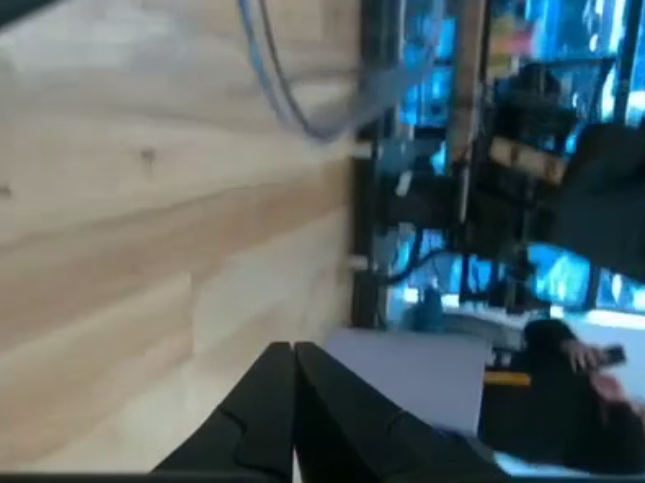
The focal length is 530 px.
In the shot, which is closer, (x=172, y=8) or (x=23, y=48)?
(x=23, y=48)

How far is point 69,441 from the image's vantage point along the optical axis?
185 millimetres

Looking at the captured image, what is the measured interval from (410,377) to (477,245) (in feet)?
0.482

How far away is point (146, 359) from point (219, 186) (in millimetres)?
101

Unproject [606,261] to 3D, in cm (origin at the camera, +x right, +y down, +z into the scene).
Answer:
(10.4, 0.8, 20.9)

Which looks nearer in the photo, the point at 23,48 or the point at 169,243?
the point at 23,48

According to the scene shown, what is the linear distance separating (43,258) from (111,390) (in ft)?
0.223

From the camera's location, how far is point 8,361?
15.8cm

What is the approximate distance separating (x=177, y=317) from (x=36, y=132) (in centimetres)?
11.4

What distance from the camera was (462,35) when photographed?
1.716 metres

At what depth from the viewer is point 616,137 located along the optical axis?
0.236 metres

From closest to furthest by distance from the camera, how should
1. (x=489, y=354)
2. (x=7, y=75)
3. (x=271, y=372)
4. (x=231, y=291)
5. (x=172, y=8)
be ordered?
(x=271, y=372) < (x=7, y=75) < (x=172, y=8) < (x=231, y=291) < (x=489, y=354)

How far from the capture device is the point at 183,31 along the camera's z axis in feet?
0.790

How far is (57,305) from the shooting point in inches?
6.97

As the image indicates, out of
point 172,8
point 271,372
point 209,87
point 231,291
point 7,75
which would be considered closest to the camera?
point 271,372

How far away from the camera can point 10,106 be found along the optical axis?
0.155 meters

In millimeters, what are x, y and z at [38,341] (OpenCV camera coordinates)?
(-98, 35, 170)

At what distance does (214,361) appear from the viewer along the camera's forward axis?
0.288 meters

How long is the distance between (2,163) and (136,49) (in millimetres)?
82

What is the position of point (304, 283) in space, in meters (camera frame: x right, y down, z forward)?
(-0.015, 0.033, 0.414)

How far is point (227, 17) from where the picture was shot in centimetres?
27.7

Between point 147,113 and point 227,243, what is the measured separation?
9.5cm

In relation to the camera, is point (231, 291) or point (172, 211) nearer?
point (172, 211)
